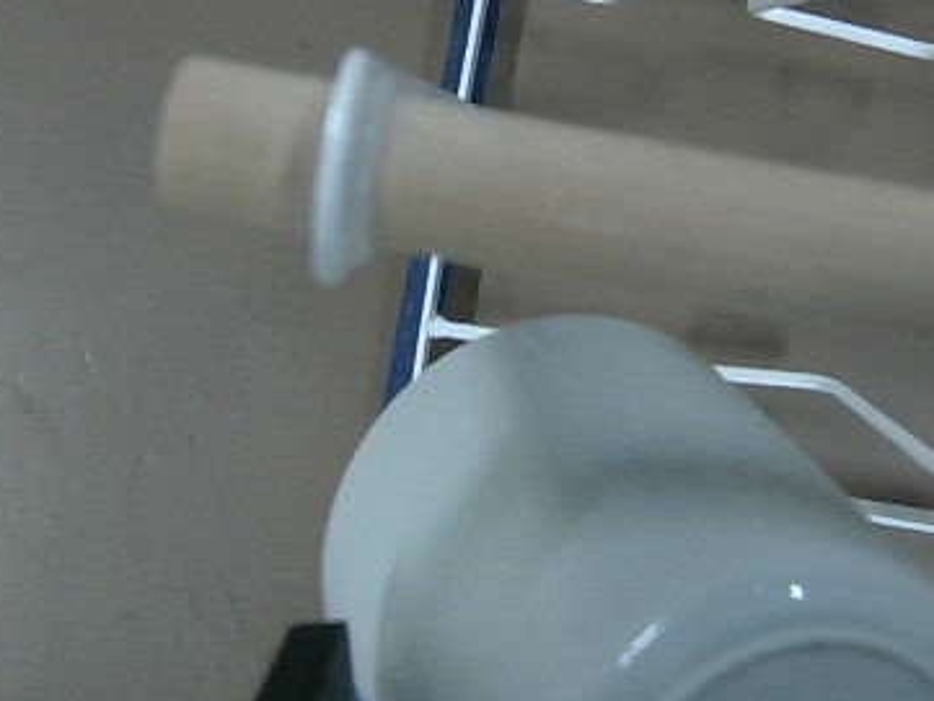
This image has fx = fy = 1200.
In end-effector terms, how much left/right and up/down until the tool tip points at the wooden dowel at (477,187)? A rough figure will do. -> left: 1 inch / up: 3 inches
